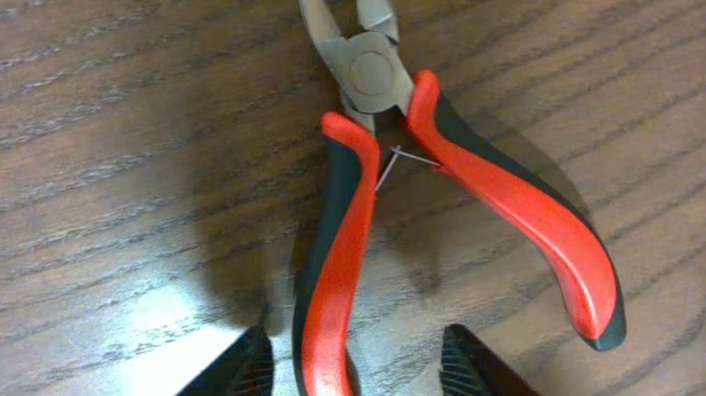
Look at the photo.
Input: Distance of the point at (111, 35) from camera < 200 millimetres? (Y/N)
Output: Y
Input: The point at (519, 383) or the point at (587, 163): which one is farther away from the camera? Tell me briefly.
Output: Probably the point at (587, 163).
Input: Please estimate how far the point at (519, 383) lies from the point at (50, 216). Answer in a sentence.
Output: I'd say 95 millimetres.
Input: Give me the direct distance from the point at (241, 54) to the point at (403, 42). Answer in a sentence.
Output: I get 33 millimetres.
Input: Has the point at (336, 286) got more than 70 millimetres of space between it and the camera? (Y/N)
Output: Y
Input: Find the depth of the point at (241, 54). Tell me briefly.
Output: Maybe 87 millimetres.
